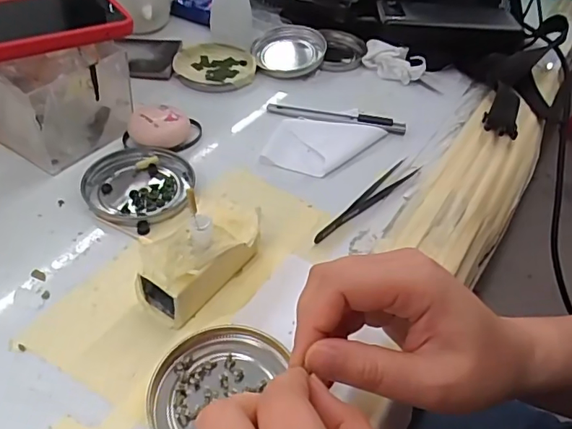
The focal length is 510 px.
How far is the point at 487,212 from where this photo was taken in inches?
15.42

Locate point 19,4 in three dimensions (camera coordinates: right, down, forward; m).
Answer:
(-0.215, -0.170, 0.415)

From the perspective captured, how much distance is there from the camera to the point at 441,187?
0.402m

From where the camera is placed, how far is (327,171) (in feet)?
1.347

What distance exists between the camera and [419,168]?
1.394 feet

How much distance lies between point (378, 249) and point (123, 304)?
173 mm

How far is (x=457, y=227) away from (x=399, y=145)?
106 millimetres

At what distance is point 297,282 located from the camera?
1.086 ft

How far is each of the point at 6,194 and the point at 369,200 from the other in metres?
0.265

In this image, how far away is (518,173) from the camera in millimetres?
439

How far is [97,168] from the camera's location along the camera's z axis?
0.390 meters

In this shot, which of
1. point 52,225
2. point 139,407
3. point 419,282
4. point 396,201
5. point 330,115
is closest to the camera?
point 419,282

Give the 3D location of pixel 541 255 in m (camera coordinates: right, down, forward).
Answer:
(0.686, 0.110, 1.356)

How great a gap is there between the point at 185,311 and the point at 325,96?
26.8 centimetres

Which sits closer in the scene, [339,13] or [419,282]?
[419,282]

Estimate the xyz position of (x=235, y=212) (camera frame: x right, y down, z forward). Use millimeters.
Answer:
(-33, -1, 327)

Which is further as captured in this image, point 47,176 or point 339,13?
point 339,13

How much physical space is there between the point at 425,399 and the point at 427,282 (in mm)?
50

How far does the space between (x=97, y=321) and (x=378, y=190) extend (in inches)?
8.68

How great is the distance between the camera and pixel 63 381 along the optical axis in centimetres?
27.4

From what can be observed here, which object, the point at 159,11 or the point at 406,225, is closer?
the point at 406,225

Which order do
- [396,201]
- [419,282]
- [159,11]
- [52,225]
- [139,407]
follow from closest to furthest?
[419,282] < [139,407] < [52,225] < [396,201] < [159,11]

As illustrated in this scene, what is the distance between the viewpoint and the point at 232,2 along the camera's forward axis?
1.749 ft
